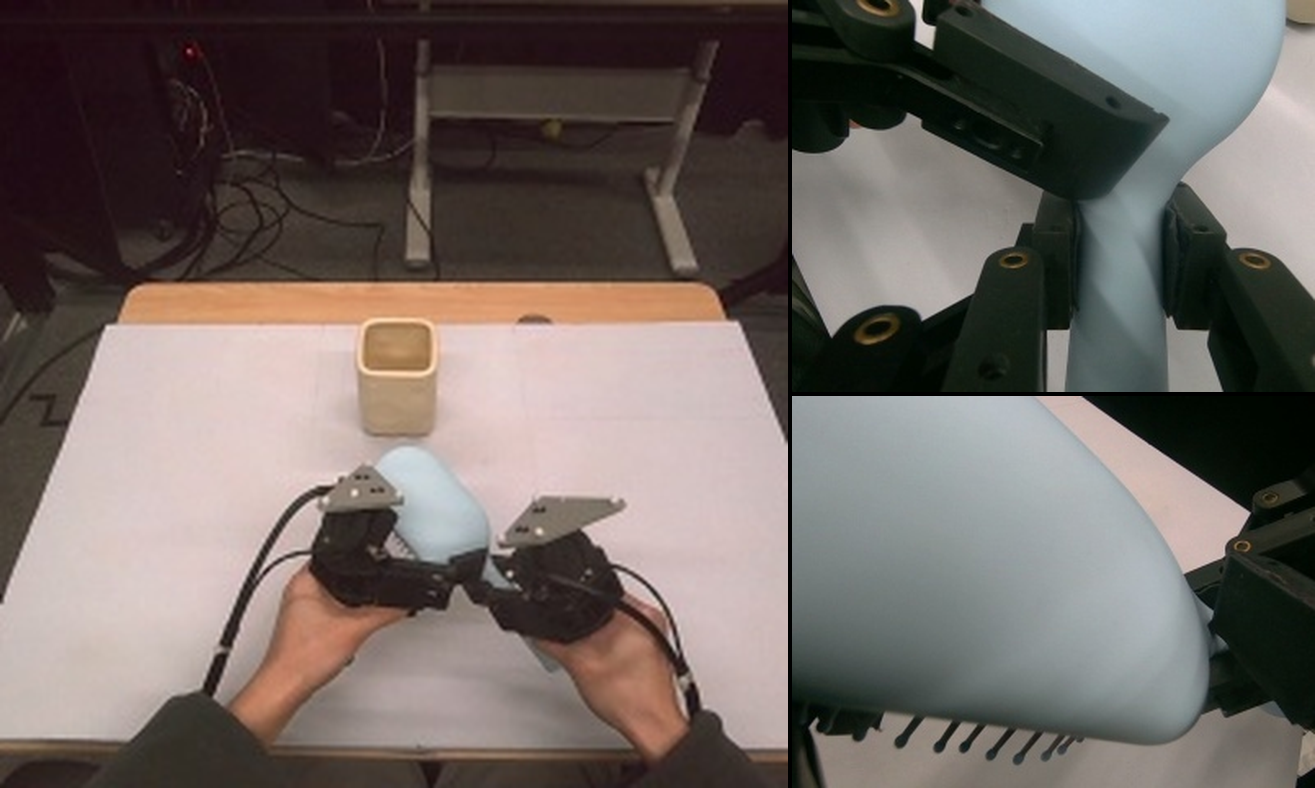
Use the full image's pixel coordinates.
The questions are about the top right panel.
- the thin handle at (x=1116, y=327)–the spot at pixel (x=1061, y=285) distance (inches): 0.8
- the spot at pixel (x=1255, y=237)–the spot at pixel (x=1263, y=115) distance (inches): 3.0
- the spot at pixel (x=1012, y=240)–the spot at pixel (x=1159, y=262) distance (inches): 4.3
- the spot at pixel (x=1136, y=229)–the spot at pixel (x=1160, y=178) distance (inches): 0.5
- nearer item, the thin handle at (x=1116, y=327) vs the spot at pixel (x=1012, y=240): thin handle at (x=1116, y=327)
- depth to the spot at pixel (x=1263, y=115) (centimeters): 19.4
